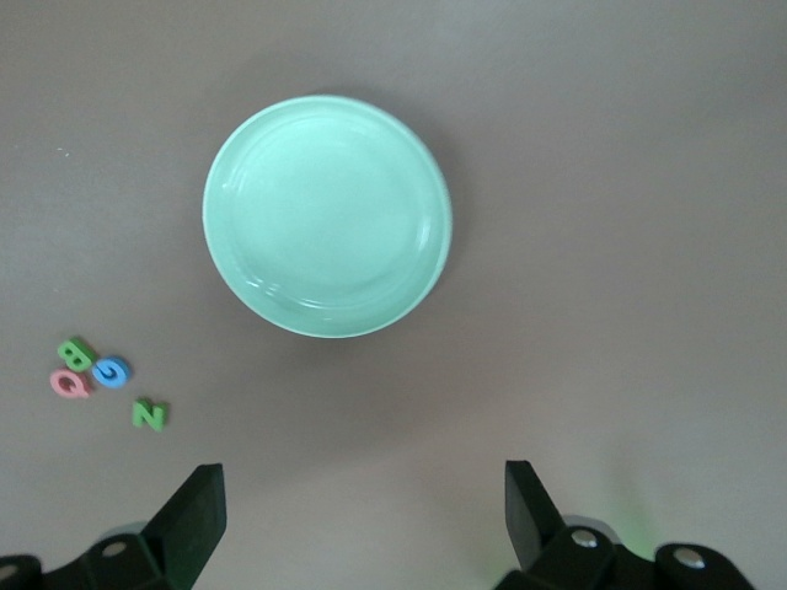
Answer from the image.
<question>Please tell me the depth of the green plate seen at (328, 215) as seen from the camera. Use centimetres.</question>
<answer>40.1 cm</answer>
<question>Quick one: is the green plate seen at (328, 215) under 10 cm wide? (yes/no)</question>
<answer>no</answer>
